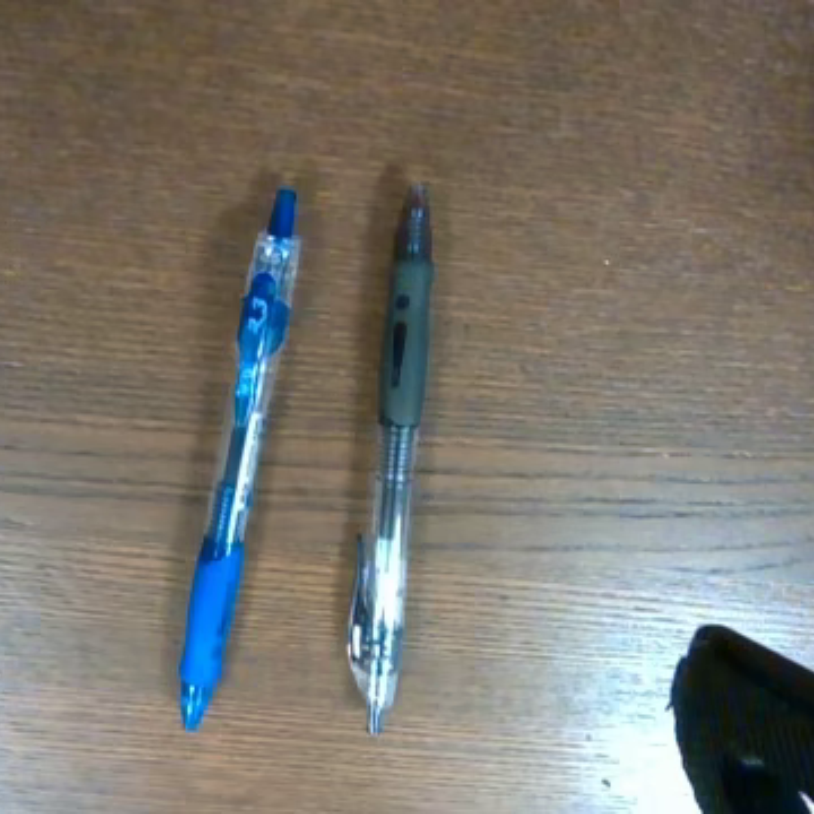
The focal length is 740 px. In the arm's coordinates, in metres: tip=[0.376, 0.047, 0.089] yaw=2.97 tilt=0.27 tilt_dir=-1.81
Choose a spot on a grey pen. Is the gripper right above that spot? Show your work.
Grey pen: pixel (378, 598)
Spot straight below the gripper: (322, 466)
Offset right in the image ≈ 0.015 m
Offset up in the image ≈ -0.034 m
Image right, in the arm's axes = (cos(yaw), sin(yaw)) = (cos(2.97), sin(2.97)) = (-0.985, 0.171)
Image up, in the arm's axes = (-sin(yaw), cos(yaw)) = (-0.171, -0.985)
Move = offset right × image right + offset up × image up = 0.015 × (-0.985, 0.171) + (-0.034) × (-0.171, -0.985) = (-0.009, 0.036) m
Target = tip + move = (0.376, 0.047) + (-0.009, 0.036) = (0.367, 0.083) m
Distance to move = √((-0.009)² + 0.036²) = 0.037 m
Lined up (within 0.02 m)? 0.037 ≥ 0.02, so no
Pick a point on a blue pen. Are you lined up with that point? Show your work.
Blue pen: pixel (276, 247)
Spot straight below the gripper: (322, 466)
Offset right in the image ≈ -0.011 m
Offset up in the image ≈ 0.055 m
Image right, in the arm's axes = (cos(yaw), sin(yaw)) = (cos(2.97), sin(2.97)) = (-0.985, 0.171)
Image up, in the arm's axes = (-sin(yaw), cos(yaw)) = (-0.171, -0.985)
Move = offset right × image right + offset up × image up = -0.011 × (-0.985, 0.171) + 0.055 × (-0.171, -0.985) = (0.001, -0.056) m
Target = tip + move = (0.376, 0.047) + (0.001, -0.056) = (0.377, -0.009) m
Distance to move = √(0.001² + (-0.056)²) = 0.056 m
Lined up (within 0.02 m)? 0.056 ≥ 0.02, so no
